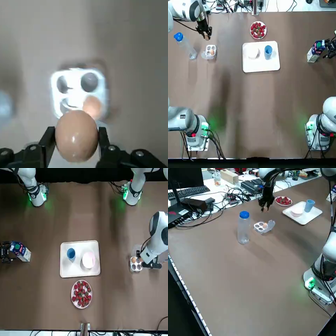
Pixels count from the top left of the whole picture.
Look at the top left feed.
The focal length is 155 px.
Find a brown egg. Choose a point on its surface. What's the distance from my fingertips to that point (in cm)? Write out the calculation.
Where the fingertips would meet: pixel (77, 134), depth ~ 15.6 cm
Brown egg: pixel (76, 139), depth ~ 13.0 cm
Ahead = object depth - fingertip depth = 13.0 - 15.6 = -2.6 cm
Right of the fingertips ~ 0.0 cm
Down from the fingertips ~ -0.4 cm
Total distance = sqrt(ahead**2 + right**2 + down**2) = sqrt((-2.6)**2 + 0.0**2 + (-0.4)**2) = 2.6 cm
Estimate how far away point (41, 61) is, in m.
0.32
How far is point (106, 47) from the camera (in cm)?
30.1
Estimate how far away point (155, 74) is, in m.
0.30
